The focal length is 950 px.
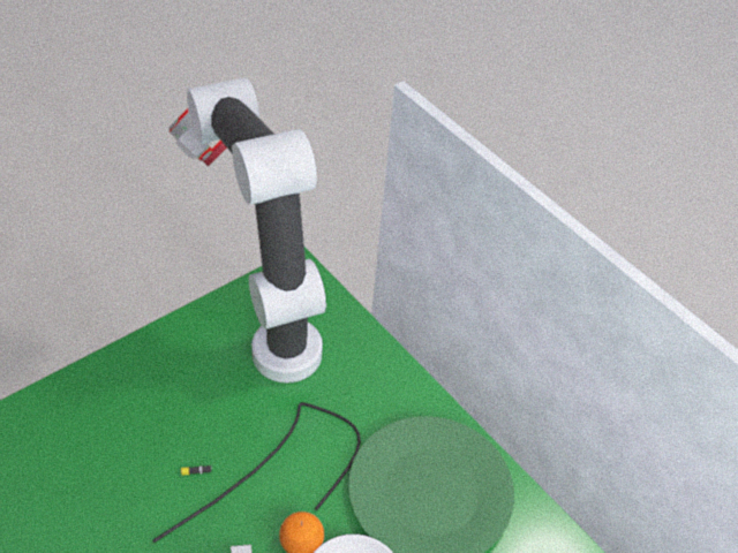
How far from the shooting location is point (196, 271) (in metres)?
2.69

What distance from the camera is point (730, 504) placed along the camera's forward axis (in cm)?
142.5

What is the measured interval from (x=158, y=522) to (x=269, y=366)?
297 mm

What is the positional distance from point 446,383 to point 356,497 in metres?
0.61

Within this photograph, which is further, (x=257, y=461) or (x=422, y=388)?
(x=422, y=388)

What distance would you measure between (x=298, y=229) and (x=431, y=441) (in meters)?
0.40

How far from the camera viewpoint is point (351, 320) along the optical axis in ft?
5.38

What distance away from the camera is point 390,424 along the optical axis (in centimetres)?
148.3

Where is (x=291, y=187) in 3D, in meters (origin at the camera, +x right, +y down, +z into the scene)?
(-0.107, -0.123, 1.311)

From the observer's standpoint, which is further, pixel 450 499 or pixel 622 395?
pixel 622 395

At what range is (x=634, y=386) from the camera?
4.868ft

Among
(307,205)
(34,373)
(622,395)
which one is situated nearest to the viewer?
(622,395)

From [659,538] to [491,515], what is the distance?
0.39 m

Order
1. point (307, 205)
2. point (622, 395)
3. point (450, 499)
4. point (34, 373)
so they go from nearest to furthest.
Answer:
point (450, 499), point (622, 395), point (34, 373), point (307, 205)

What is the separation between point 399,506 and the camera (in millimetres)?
1408

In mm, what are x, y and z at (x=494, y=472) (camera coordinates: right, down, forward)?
(190, 299, 1444)

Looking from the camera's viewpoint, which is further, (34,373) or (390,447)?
(34,373)

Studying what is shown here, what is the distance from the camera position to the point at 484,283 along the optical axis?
1695 millimetres

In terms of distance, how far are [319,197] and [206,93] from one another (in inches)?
57.14

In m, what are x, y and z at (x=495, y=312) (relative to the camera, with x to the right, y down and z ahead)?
(0.227, 0.065, 1.710)

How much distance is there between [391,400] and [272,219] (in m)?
0.38

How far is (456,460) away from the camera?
146.6 cm

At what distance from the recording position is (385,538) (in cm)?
136.0
